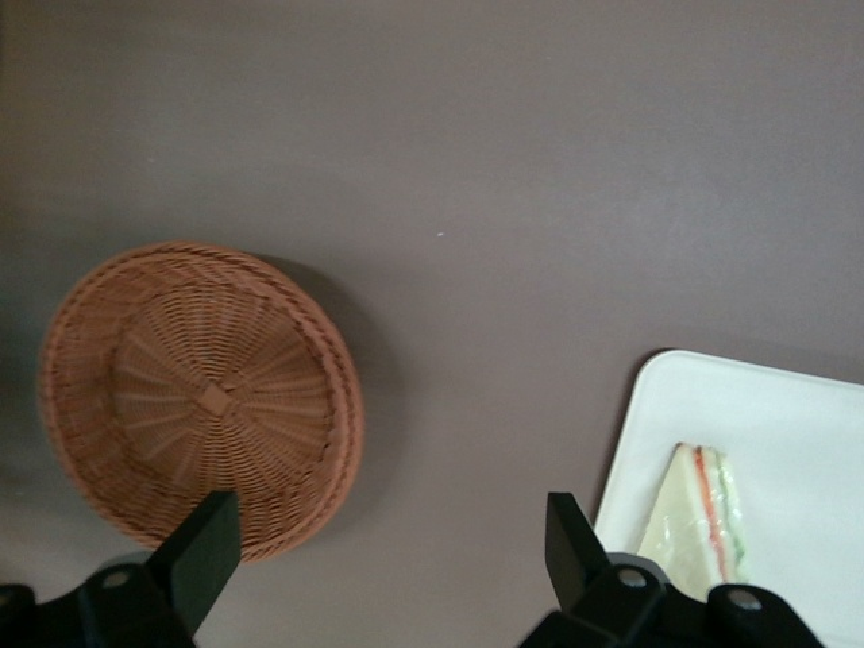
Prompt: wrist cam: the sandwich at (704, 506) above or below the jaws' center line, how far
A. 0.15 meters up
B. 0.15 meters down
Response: B

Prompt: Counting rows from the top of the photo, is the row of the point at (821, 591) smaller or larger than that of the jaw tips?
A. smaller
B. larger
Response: B

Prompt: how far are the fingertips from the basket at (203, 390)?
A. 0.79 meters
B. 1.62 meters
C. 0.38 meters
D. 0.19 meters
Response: C

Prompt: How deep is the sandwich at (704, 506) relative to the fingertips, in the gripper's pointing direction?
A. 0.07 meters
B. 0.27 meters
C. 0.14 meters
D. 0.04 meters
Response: B

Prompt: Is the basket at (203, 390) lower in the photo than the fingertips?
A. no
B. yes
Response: A

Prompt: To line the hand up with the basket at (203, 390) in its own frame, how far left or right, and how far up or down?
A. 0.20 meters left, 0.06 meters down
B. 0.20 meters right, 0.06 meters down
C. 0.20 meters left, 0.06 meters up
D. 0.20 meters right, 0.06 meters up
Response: A

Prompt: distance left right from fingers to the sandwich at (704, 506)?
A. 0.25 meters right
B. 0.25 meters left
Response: A

